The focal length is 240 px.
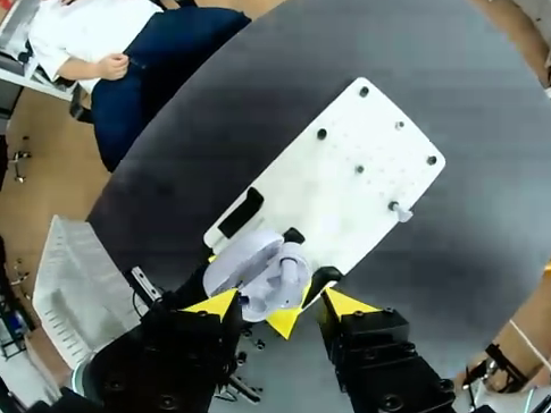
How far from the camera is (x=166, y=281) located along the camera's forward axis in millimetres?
322

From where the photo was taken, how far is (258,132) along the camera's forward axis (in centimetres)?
29.2

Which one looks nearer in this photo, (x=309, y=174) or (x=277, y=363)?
(x=309, y=174)

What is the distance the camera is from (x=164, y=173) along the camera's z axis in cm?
31.5

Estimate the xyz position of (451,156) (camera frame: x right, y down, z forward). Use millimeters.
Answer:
(235, -69, 255)

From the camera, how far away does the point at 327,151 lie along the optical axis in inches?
10.80

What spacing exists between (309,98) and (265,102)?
5.7 cm

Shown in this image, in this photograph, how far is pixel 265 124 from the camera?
0.290m

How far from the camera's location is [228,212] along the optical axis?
29.7 centimetres

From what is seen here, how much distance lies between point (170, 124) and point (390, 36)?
347mm

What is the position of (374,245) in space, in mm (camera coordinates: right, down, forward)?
(119, 48, 271)

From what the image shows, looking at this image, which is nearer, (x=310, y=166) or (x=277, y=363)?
(x=310, y=166)

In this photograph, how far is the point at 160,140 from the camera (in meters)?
0.314

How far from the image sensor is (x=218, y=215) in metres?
0.304

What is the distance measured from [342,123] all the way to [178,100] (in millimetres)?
232

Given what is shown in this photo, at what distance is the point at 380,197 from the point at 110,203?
405 mm

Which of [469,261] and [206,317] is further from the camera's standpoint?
[469,261]

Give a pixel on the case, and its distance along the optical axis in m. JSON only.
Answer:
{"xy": [263, 274], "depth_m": 0.116}
